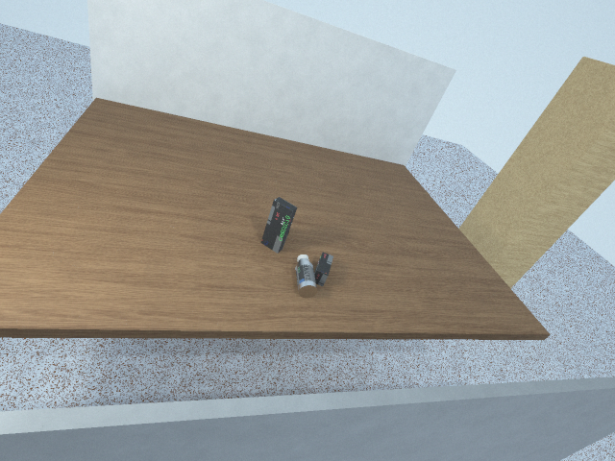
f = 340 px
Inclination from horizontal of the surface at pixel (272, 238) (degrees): 90 deg
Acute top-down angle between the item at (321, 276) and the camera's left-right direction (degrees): 77 deg
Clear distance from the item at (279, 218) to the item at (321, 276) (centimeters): 11 centimetres
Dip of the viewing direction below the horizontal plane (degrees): 34 deg
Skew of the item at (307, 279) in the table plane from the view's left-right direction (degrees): 83 deg
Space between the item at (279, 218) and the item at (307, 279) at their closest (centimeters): 6 centimetres
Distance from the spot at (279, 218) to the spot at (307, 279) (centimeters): 18 centimetres
